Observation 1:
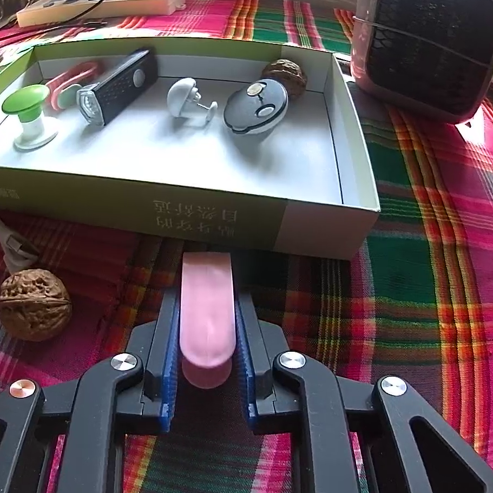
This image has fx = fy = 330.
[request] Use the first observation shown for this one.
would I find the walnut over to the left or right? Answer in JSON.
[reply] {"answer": "left"}
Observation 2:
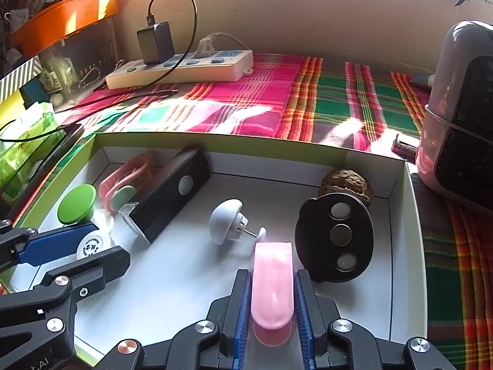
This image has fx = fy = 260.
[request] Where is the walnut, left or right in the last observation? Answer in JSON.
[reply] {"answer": "right"}
